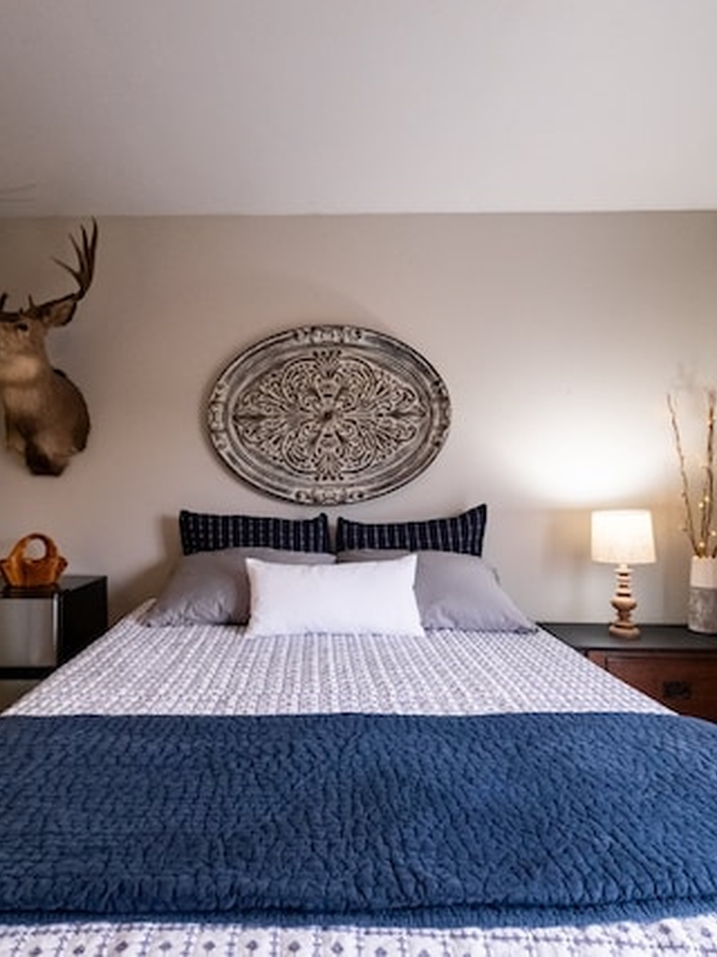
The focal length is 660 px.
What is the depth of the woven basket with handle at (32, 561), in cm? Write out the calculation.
Endpoints: (0, 562), (68, 562)
Physical span ≈ 28.5 cm
Span in pixels = 68 - 0 = 68 px
Distance from the camera = focal length * physical span / span in pixels = 660 * 28.5 / 68 = 276.6 cm
